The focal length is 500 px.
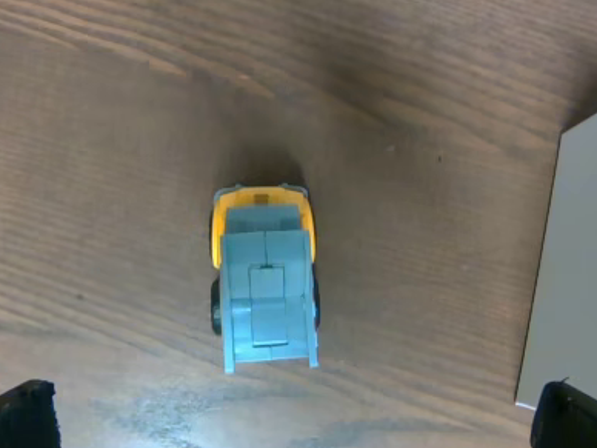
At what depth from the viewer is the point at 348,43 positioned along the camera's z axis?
1.150 ft

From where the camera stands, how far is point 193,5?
13.65 inches

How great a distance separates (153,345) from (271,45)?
0.702 ft

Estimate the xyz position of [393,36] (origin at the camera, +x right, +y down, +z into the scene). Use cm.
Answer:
(6.6, -13.2, 35.5)

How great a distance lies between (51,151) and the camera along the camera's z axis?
0.320 meters

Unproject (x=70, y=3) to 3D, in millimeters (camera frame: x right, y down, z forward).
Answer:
(-157, -151, 340)

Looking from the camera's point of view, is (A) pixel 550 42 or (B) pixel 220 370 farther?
(A) pixel 550 42

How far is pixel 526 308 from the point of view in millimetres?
327

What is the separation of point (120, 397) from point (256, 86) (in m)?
0.217

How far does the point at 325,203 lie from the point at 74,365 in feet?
0.607

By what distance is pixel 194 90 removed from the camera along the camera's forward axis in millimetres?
335

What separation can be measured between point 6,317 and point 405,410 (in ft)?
0.826

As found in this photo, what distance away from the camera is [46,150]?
0.320 metres

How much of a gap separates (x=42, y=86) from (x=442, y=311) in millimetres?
301

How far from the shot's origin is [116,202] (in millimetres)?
318

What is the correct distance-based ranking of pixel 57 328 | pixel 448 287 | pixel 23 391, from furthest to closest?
pixel 448 287
pixel 57 328
pixel 23 391

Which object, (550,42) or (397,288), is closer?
(397,288)

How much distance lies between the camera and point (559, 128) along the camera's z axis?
0.352 meters

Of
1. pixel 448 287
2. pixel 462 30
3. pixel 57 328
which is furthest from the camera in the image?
pixel 462 30

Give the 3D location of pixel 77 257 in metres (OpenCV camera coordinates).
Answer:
(-0.139, 0.021, 0.309)

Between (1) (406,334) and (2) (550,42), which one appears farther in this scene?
(2) (550,42)

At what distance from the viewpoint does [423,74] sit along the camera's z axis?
35.1 centimetres

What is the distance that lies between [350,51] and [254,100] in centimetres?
7.6
